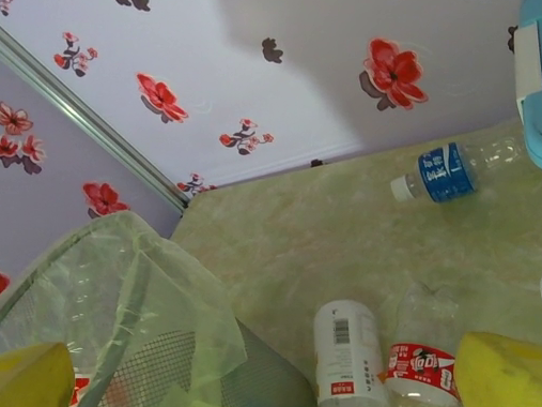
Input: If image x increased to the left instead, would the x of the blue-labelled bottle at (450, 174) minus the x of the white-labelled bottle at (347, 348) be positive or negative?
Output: negative
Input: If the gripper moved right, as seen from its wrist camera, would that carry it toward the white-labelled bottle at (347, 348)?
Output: yes
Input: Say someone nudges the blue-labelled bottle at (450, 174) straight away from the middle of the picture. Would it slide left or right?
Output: right
